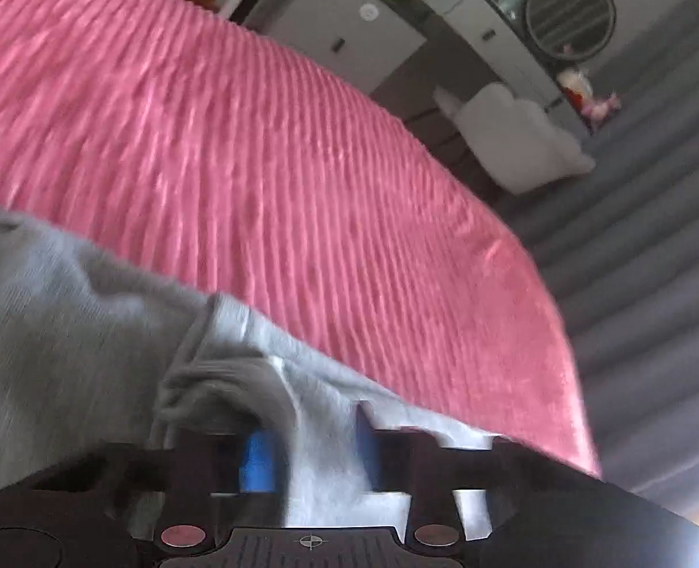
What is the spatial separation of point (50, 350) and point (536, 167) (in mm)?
1433

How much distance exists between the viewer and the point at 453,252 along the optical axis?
0.42 metres

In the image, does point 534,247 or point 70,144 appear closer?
point 70,144

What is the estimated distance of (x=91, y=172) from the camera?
0.631ft

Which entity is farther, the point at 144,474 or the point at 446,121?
the point at 446,121

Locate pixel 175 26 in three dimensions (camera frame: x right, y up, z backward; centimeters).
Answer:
(-14.7, 23.2, -31.0)

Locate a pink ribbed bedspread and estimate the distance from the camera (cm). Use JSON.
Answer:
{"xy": [192, 129], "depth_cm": 26.1}

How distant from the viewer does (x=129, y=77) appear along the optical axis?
244mm

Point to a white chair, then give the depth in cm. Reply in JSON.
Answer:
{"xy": [509, 135], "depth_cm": 123.3}

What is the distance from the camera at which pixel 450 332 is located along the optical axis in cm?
34.1

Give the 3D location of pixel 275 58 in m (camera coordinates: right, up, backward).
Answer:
(-0.069, 0.227, -0.387)

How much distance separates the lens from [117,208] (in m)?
0.19

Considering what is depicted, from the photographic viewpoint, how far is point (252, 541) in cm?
5.7

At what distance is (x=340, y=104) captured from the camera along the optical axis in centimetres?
40.6

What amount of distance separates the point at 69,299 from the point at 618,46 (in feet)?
7.01

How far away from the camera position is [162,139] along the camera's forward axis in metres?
0.24

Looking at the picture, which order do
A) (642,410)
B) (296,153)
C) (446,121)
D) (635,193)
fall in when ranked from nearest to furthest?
(296,153) → (642,410) → (635,193) → (446,121)

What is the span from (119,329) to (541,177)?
1.46 metres

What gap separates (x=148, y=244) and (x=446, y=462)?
0.17 m
